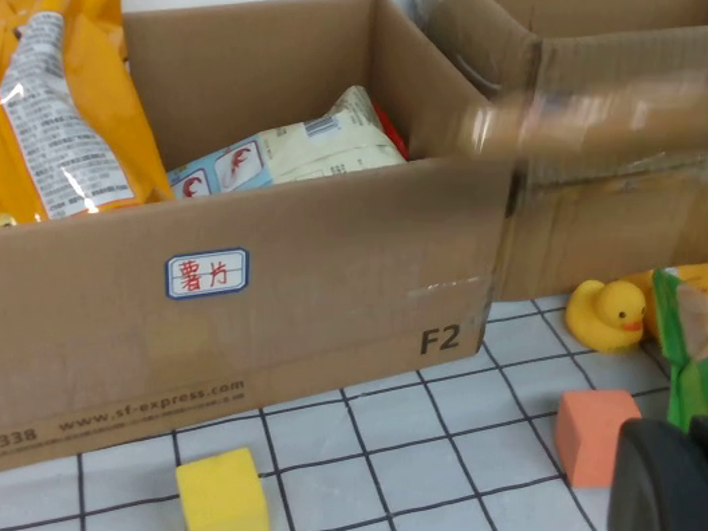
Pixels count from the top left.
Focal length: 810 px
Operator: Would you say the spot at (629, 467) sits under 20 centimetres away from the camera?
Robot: Yes
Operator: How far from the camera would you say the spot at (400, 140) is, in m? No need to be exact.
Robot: About 0.53 metres
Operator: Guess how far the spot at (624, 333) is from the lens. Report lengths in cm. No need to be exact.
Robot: About 49 centimetres
